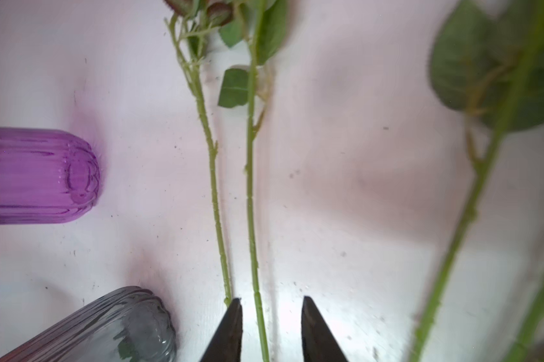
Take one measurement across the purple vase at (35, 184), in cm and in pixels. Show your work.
Actual size ≈ 9.7 cm
Edges: (35, 129), (35, 223)
Apparent size = 223 − 129 = 94 px
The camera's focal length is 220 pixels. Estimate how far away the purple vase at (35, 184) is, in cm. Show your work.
Distance = focal length × actual size ÷ apparent size = 220 × 9.7 ÷ 94 = 22.7 cm
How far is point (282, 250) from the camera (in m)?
0.168
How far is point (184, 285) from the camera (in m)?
0.213
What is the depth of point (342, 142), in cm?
14.7
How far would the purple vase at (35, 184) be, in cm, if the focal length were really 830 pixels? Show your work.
Distance = focal length × actual size ÷ apparent size = 830 × 9.7 ÷ 94 = 85.6 cm
